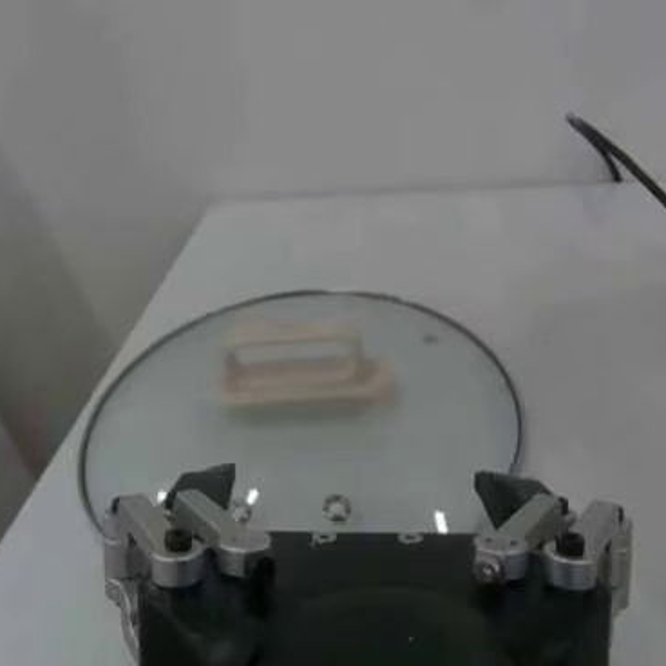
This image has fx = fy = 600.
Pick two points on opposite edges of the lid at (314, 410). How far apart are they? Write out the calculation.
Physical span ≈ 27.9 cm
Edges: (98, 405), (519, 416)
Apparent span = √((519 - 98)² + (416 - 405)²) = 421 px
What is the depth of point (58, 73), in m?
0.605
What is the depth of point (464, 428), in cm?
36.1
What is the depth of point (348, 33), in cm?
56.9
